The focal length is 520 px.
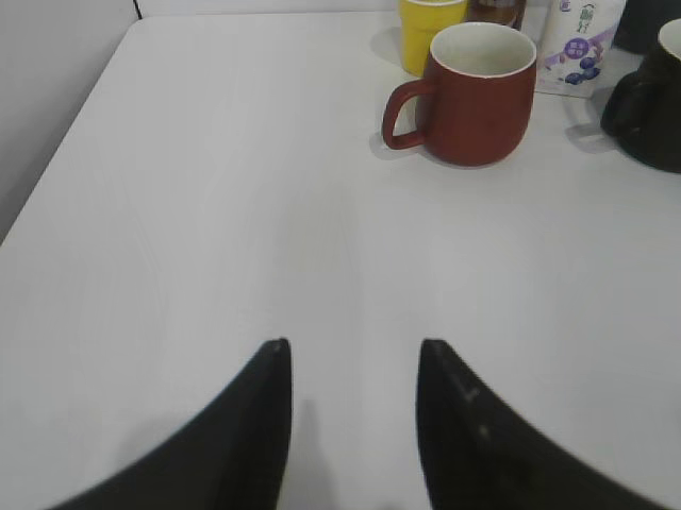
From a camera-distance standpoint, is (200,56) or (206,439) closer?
(206,439)

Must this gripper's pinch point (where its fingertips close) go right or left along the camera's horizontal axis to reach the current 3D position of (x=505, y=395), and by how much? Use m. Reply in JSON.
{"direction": "right", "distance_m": 0.090}

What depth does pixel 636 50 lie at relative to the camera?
1.717 ft

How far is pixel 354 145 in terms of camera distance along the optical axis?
1.463ft

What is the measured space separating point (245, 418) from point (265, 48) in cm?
53.1

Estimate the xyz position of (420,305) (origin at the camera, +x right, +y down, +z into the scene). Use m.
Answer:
(0.051, 0.044, 0.336)

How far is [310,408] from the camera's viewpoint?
0.293 meters

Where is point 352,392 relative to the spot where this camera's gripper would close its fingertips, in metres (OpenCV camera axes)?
(0.005, 0.057, 0.177)

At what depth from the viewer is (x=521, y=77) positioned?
37.0 cm

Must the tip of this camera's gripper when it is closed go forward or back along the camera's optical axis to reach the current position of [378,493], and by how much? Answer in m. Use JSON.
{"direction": "forward", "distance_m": 0.143}

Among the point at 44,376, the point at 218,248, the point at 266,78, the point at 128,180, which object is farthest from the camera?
the point at 266,78

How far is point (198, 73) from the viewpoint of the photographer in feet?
1.736

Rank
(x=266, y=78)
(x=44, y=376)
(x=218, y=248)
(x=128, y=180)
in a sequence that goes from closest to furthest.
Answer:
(x=44, y=376) → (x=218, y=248) → (x=128, y=180) → (x=266, y=78)

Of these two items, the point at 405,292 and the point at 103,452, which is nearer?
the point at 103,452

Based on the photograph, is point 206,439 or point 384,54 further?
point 384,54

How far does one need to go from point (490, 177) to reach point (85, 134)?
1.149 ft

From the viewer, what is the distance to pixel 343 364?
31.0 cm

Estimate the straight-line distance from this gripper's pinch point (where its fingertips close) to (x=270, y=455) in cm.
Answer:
3.0

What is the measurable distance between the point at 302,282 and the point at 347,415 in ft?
0.317

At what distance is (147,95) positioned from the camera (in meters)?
0.506

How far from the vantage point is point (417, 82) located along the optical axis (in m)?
0.393

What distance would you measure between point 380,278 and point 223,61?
0.321 metres

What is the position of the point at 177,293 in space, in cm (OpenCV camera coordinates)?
(-10.9, 3.8, 34.8)

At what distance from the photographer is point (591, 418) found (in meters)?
0.284

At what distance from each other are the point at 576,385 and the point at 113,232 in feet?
1.066

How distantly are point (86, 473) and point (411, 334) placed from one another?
0.192 m

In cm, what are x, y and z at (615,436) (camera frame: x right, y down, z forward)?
(14.4, 10.5, 27.7)
